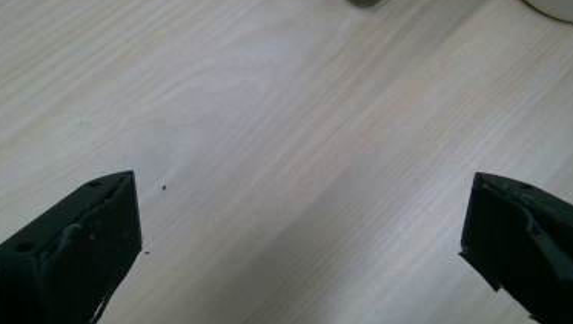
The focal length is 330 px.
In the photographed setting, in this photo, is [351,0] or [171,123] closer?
[171,123]

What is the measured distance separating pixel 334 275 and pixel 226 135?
7.9 cm

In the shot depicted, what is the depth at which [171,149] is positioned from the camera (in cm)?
15.3

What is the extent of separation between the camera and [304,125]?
16.1 centimetres

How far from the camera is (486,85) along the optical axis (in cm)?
17.1

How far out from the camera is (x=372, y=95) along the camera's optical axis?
0.17 meters

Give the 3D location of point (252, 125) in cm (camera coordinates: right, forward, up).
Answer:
(-1.6, 15.9, 1.7)

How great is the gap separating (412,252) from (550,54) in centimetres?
12.7

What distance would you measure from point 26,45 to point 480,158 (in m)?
0.23

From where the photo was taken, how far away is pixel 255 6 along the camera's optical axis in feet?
0.57

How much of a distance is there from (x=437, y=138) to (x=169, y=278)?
0.454 feet

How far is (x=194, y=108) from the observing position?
158 mm

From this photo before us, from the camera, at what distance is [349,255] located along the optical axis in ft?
0.48

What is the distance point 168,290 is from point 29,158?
0.289 ft

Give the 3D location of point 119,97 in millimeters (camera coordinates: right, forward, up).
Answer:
(-81, 157, 31)

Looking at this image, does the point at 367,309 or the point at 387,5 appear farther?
the point at 387,5

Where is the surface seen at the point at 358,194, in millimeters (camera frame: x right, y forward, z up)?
(33, 154, -15)

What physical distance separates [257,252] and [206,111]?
70 mm

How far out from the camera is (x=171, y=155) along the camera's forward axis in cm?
15.2

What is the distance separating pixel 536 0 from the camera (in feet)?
0.60
